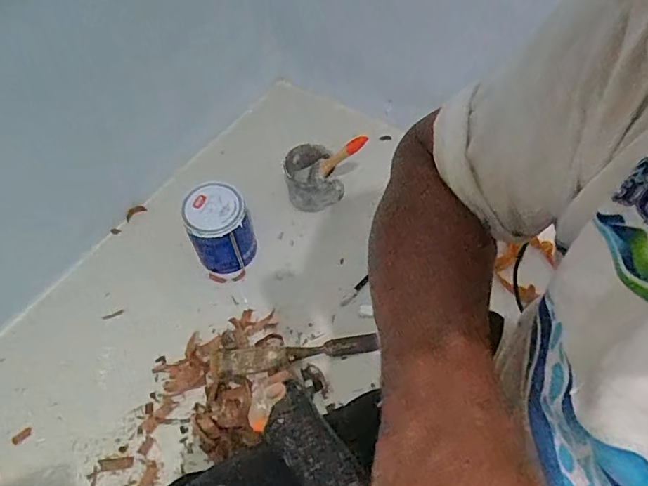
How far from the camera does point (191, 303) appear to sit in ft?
2.821

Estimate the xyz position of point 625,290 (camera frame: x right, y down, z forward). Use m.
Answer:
(0.130, 0.020, 0.215)

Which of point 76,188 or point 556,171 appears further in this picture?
point 76,188

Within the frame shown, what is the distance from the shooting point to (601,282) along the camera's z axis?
0.228 metres

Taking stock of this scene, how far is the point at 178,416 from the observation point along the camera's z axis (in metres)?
0.757

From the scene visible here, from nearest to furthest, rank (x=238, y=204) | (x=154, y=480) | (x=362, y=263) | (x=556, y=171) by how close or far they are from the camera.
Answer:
(x=556, y=171) < (x=154, y=480) < (x=238, y=204) < (x=362, y=263)

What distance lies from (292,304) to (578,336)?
2.120ft

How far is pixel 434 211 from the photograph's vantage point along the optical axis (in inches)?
13.16

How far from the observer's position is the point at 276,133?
126.8cm

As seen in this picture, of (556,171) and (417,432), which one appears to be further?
(556,171)

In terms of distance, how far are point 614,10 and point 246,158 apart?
1019 mm

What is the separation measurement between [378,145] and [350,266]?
0.326 meters

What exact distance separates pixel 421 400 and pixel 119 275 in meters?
0.773

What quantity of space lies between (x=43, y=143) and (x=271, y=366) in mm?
483

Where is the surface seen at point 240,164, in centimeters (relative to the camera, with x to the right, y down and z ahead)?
(-19.7, -18.6, 118.0)

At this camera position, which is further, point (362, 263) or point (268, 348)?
point (362, 263)

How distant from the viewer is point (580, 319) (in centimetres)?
24.0

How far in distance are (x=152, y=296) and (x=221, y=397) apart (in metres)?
0.227

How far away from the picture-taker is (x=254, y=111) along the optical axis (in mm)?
1163

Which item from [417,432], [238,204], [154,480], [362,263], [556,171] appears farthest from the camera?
[362,263]

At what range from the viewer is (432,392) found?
22.8 centimetres

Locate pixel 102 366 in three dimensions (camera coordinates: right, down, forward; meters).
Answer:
(-0.357, 0.199, 0.805)

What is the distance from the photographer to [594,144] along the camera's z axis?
0.754 ft
